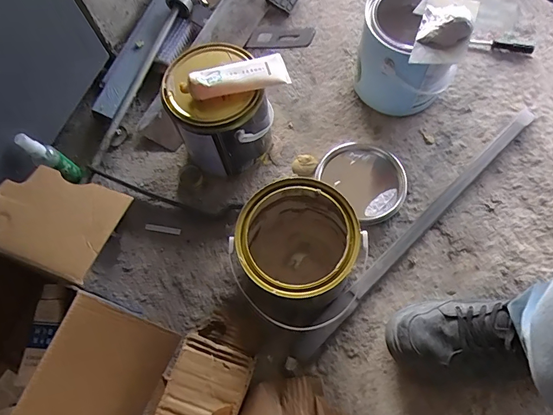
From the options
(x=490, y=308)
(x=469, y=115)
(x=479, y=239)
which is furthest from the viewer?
(x=469, y=115)

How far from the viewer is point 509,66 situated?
2.413 ft

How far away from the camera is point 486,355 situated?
1.688 feet

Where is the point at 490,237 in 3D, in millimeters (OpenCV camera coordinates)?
(341, 48, 628)

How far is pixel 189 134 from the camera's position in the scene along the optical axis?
1.904 ft

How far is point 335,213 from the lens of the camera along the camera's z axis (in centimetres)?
58.3

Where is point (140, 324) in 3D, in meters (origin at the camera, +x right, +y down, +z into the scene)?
(-0.170, 0.146, 0.492)

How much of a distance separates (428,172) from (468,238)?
0.422ft

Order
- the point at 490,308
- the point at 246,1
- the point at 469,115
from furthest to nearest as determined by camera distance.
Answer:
the point at 246,1 > the point at 469,115 > the point at 490,308

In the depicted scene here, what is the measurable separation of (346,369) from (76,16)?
0.759m

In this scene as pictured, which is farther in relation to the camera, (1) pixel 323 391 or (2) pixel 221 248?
(2) pixel 221 248

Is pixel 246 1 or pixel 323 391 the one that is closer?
pixel 323 391

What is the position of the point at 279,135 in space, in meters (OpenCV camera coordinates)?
(0.006, -0.132, 0.719)

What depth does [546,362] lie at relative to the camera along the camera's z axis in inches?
7.63

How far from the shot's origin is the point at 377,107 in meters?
0.721

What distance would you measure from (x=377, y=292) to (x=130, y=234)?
1.359 feet

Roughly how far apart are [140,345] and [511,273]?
1.800 ft

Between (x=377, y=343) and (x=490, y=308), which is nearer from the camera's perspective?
(x=490, y=308)

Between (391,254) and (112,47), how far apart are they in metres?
0.635

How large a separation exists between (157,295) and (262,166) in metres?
0.279

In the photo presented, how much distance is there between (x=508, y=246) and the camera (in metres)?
0.622

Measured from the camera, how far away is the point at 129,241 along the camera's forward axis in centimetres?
66.1

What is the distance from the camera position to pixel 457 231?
0.636 m
